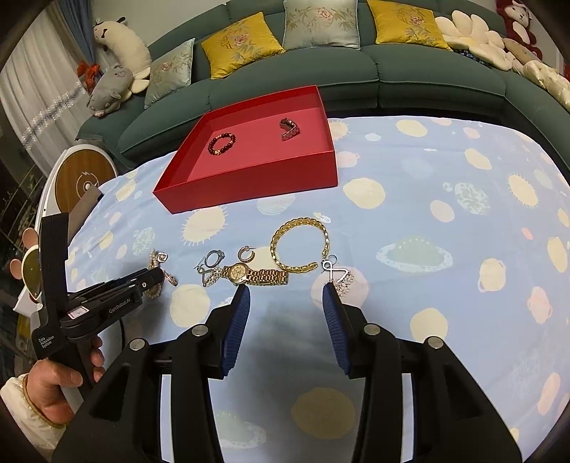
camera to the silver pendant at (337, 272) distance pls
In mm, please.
I'd estimate 185 mm.
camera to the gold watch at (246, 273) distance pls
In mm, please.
I'd estimate 208 mm.
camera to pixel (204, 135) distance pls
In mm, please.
I'd estimate 390 mm.
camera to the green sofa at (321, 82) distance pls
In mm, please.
I'd estimate 677 mm.
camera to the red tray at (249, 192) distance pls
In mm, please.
I'd estimate 257 mm.
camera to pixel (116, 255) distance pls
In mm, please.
I'd estimate 287 mm.
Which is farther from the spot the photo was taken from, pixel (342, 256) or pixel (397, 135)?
Pixel (397, 135) is more distant.
